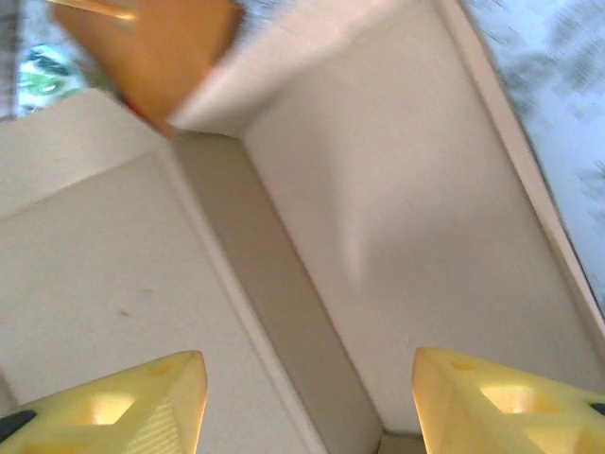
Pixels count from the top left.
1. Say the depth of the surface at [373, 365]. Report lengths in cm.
27.7 cm.
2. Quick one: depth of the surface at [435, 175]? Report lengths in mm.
217 mm.
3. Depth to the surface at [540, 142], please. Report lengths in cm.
18.4 cm.
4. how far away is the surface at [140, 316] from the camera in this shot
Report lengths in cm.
22.3 cm.
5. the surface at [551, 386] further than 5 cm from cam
Yes.
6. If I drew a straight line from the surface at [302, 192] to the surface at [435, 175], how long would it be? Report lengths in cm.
9.6 cm.
